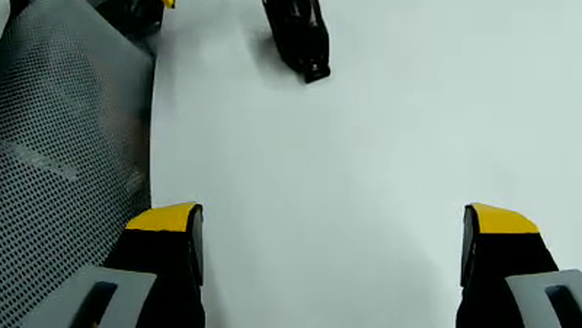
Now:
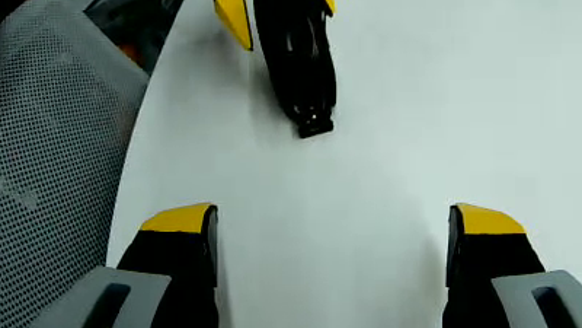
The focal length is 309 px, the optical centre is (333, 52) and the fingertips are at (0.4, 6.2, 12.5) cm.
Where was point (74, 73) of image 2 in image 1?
[92, 60]
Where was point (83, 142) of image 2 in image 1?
[109, 120]
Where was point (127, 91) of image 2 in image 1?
[138, 73]
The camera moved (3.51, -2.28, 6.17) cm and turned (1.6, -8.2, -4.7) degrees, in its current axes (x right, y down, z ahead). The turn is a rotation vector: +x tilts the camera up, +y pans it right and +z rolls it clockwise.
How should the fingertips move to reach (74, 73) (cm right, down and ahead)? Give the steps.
In image 1: (92, 60)
Lens distortion: too large to triangulate
Depth by eye ≈ 21.4 cm
Right of the camera ≈ -24.2 cm
Down from the camera ≈ 2.0 cm
Offset = (right, down, depth) - fingertips = (-24.2, 2.0, 21.4) - (0.4, 6.2, 12.5) = (-24.6, -4.2, 8.9) cm
Would closing now pinch that exact spot? no
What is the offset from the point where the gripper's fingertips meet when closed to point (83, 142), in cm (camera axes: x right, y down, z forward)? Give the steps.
In image 1: (109, 120)
Lens distortion: too large to triangulate
Depth by eye ≈ 19.2 cm
Right of the camera ≈ -21.4 cm
Down from the camera ≈ 7.7 cm
Offset = (right, down, depth) - fingertips = (-21.4, 7.7, 19.2) - (0.4, 6.2, 12.5) = (-21.8, 1.5, 6.7) cm
Would closing now pinch that exact spot? no
